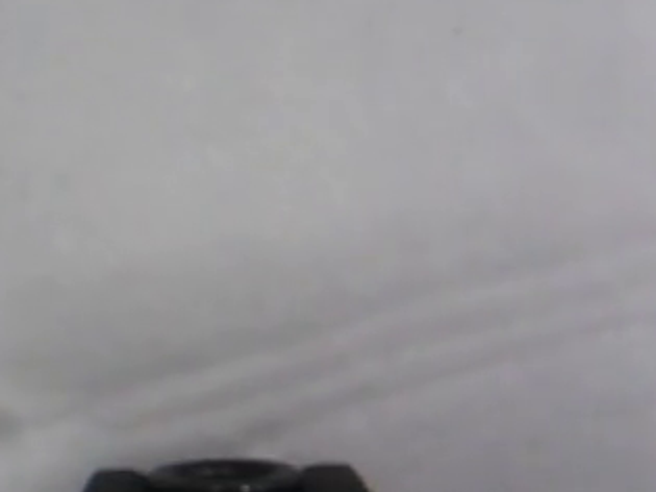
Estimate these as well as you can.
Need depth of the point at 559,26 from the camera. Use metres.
roughly 0.141 metres
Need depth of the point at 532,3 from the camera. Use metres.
roughly 0.141 metres
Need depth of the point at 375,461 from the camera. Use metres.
roughly 0.132 metres
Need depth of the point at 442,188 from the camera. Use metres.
roughly 0.137 metres
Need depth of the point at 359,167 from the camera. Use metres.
roughly 0.136 metres
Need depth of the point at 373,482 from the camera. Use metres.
roughly 0.132 metres
